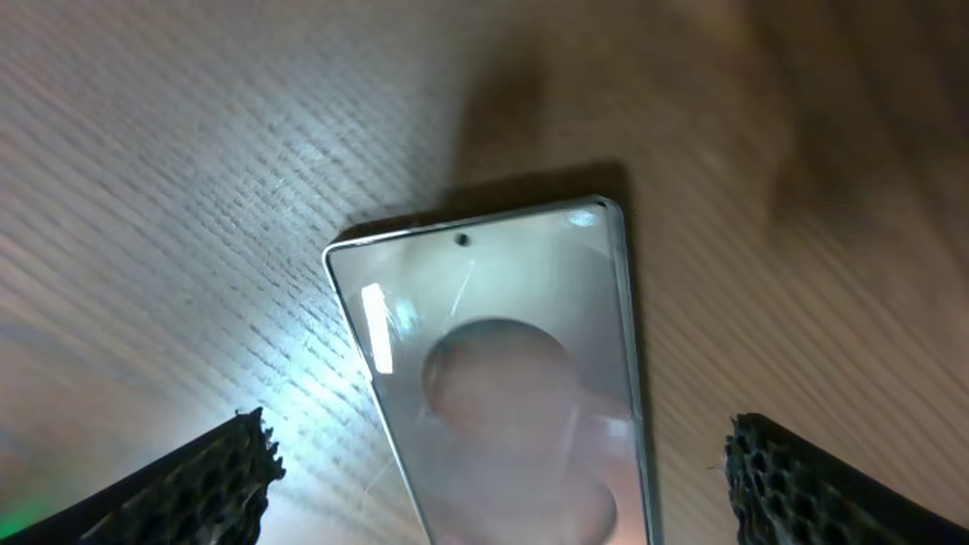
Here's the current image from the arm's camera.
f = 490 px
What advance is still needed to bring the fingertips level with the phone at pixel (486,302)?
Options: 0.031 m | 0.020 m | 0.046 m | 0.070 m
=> 0.046 m
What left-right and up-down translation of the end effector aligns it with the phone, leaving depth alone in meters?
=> Right: 0.000 m, up: 0.006 m
